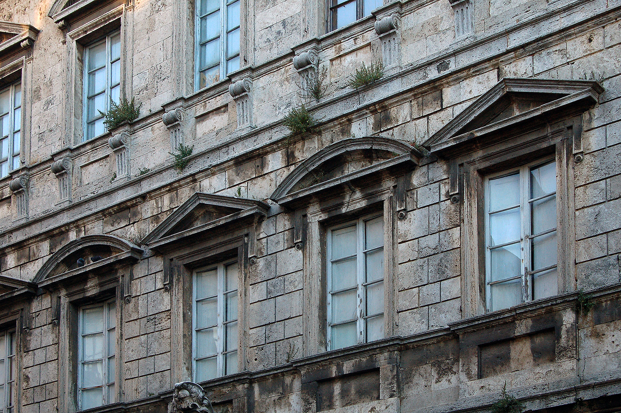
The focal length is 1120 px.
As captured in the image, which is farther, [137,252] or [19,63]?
[19,63]

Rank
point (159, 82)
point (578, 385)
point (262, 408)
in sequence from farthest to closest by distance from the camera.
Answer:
point (159, 82) → point (262, 408) → point (578, 385)

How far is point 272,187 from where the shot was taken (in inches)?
519

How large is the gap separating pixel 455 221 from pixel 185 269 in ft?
13.0

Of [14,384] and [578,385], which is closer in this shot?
[578,385]

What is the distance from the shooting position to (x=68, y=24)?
54.9 ft

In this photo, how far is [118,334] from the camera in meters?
14.4

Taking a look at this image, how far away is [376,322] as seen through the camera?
11.9m

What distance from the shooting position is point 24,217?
16438 mm

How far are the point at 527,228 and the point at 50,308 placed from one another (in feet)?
23.8

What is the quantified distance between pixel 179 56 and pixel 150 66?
575 mm

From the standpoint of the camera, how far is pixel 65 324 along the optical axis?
15000mm

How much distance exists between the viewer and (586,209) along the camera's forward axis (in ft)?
34.0

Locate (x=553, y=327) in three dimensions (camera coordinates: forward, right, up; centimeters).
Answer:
(1021, 222, -111)

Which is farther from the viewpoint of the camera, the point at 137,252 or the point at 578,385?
the point at 137,252

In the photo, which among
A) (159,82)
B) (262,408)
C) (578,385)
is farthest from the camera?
(159,82)

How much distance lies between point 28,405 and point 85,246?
7.61ft

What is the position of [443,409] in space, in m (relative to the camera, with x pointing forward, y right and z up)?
(10.74, 1.27, -1.95)

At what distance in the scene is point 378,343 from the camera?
11398 millimetres

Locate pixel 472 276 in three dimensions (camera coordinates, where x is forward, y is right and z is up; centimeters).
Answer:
(1102, 159, -69)

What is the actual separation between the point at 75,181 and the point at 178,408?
4.88 m

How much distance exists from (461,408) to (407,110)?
3366mm

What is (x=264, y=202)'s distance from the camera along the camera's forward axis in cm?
1317
